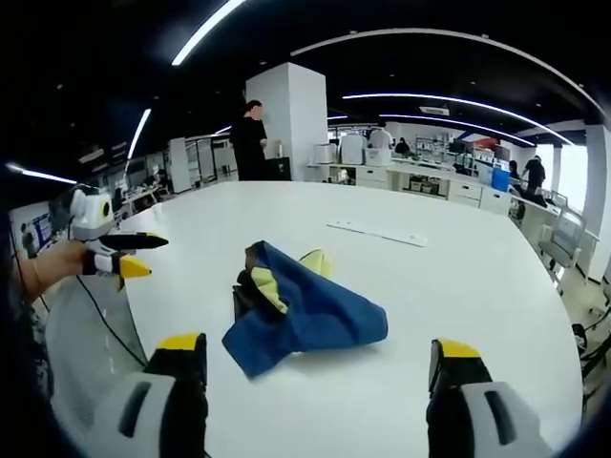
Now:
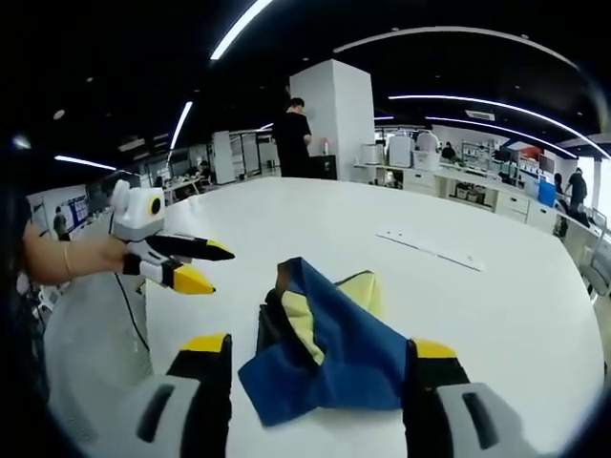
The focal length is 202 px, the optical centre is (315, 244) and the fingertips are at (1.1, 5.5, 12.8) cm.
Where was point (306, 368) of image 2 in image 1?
[277, 323]
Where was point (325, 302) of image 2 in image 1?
[286, 270]
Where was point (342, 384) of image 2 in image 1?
[306, 329]
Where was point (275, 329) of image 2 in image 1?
[248, 300]
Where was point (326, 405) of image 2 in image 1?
[297, 349]
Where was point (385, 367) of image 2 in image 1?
[338, 314]
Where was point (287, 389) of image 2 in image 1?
[264, 343]
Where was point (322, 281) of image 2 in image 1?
[283, 257]
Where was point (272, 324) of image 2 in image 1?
[245, 297]
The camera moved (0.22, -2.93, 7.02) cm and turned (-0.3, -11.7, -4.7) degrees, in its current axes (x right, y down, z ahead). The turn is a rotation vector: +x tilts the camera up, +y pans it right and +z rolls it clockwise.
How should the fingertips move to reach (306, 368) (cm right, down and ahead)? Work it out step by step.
Same point in image 1: (277, 323)
Lens distortion: too large to triangulate
Depth by eye ≈ 18.2 cm
Right of the camera ≈ -0.9 cm
Down from the camera ≈ 13.0 cm
Offset = (right, down, depth) - fingertips = (-0.9, 13.0, 18.2) - (1.1, 5.5, 12.8) = (-2.0, 7.5, 5.4) cm
Between the fingers? no
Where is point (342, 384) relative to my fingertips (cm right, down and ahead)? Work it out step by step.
Same point in image 1: (306, 329)
Lens distortion: too large to triangulate
Depth by eye ≈ 15.2 cm
Right of the camera ≈ 2.5 cm
Down from the camera ≈ 12.8 cm
Offset = (right, down, depth) - fingertips = (2.5, 12.8, 15.2) - (1.1, 5.5, 12.8) = (1.4, 7.3, 2.4) cm
Between the fingers? no
